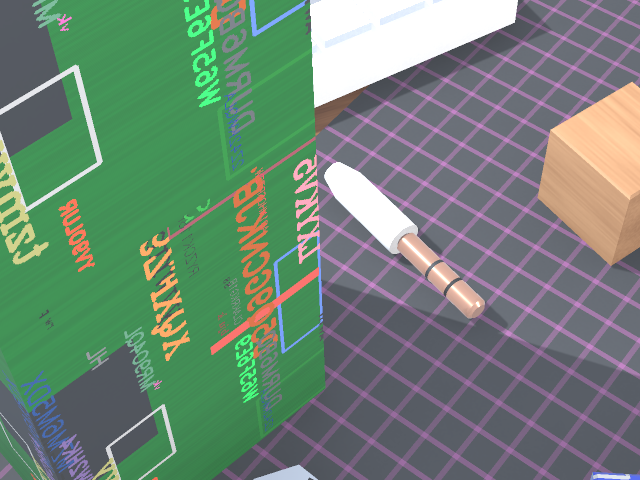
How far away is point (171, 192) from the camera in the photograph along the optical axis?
0.209 metres

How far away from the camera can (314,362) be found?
0.959 feet

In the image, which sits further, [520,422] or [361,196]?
[361,196]

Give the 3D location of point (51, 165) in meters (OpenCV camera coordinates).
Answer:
(-0.041, -0.011, 0.183)

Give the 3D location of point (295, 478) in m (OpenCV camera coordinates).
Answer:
(-0.006, 0.055, 0.281)

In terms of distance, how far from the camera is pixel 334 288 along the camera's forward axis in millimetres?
326

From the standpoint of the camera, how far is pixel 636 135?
0.317 m

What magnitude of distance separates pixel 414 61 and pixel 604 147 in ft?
0.260

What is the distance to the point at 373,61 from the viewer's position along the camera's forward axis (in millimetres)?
362

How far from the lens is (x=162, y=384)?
0.247 metres

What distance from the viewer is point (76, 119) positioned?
0.181 m

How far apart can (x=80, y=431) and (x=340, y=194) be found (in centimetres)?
12.4

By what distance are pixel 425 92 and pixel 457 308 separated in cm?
7.9

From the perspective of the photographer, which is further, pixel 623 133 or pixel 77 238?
pixel 623 133

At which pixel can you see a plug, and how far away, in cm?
(399,235), 32.6 cm

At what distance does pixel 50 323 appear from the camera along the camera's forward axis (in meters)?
0.208

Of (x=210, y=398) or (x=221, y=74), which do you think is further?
(x=210, y=398)

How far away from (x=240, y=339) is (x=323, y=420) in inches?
2.05
